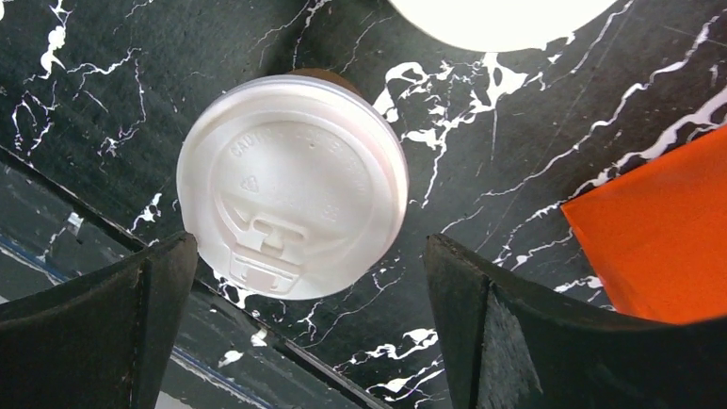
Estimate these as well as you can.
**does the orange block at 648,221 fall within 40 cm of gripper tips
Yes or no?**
Yes.

